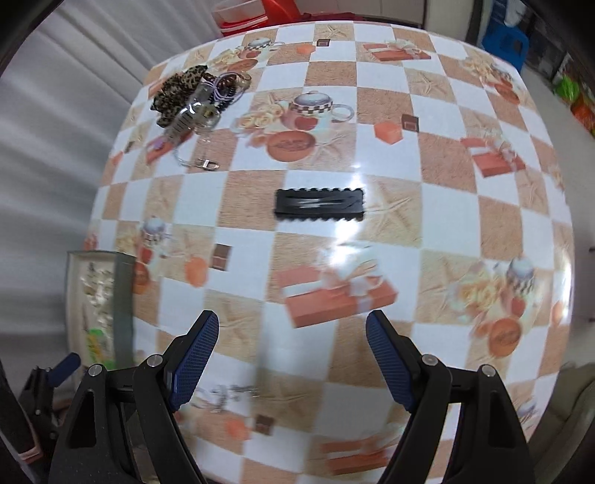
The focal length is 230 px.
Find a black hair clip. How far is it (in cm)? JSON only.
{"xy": [319, 206], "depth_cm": 19.8}
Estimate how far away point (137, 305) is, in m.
0.24
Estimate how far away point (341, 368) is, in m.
0.18
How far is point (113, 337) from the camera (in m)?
0.20
